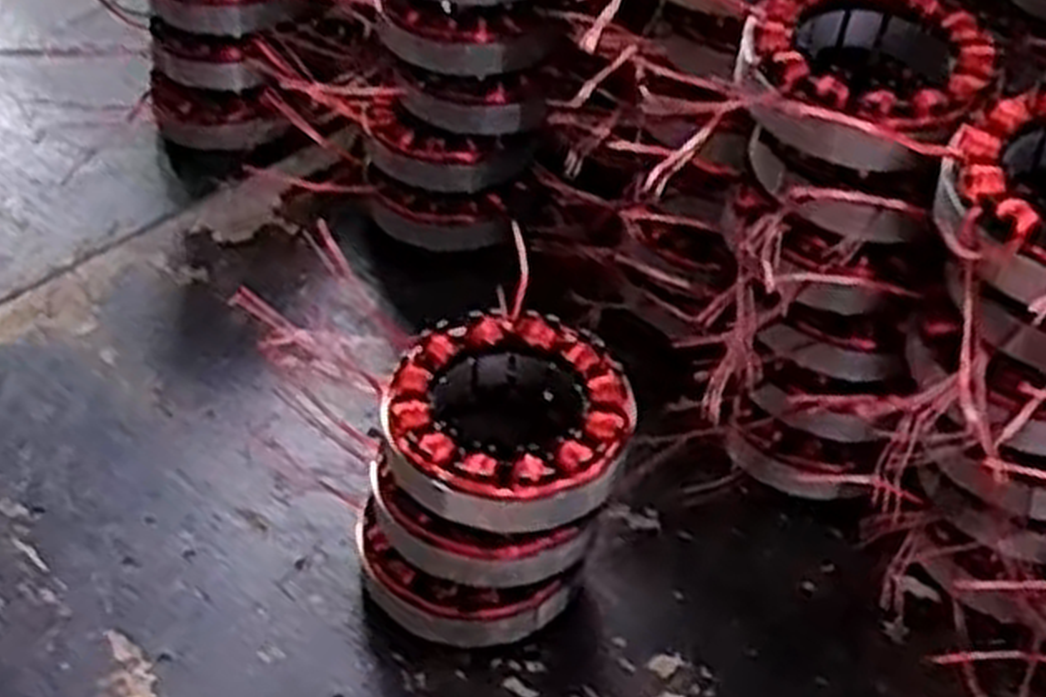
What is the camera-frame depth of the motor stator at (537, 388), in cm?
44.3
